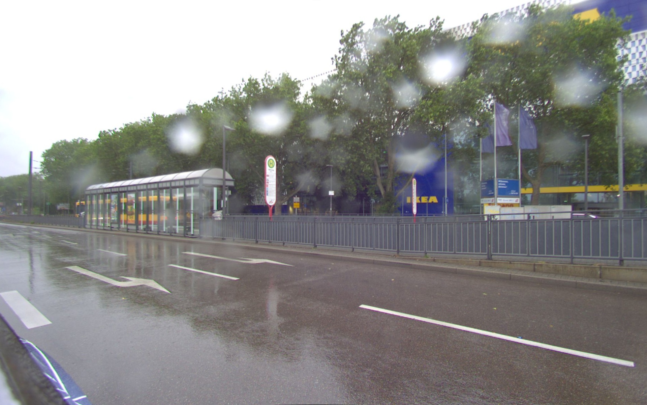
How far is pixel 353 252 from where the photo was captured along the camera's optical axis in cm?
928

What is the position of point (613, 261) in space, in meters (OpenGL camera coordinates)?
(5.33, -1.05, -6.08)

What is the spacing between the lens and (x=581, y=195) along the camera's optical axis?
46.0m

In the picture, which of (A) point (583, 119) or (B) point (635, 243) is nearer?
(B) point (635, 243)

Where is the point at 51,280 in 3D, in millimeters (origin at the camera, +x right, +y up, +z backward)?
(-5701, -1639, -7168)

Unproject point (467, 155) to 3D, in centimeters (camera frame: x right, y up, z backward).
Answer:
(1657, 500, -3730)

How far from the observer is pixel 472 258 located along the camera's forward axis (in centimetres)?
724

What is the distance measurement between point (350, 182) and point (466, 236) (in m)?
37.3

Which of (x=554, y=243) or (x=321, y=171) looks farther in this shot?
(x=321, y=171)

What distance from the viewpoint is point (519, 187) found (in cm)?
3040

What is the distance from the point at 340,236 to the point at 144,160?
5750 centimetres

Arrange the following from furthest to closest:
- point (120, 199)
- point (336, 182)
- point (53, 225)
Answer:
point (336, 182) > point (53, 225) > point (120, 199)

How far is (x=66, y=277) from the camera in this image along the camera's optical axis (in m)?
7.34

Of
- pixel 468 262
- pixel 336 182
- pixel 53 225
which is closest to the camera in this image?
pixel 468 262

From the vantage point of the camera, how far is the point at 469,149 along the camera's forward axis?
35085 millimetres

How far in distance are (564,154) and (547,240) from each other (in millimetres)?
28921

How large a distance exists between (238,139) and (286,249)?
32.4 m

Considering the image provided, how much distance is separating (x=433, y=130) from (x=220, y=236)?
66.1 ft

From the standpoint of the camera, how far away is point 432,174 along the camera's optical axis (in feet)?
192

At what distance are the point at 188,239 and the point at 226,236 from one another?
2.61m

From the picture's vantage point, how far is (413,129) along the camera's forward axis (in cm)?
2744

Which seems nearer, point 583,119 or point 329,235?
point 329,235

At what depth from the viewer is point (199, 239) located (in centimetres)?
1478
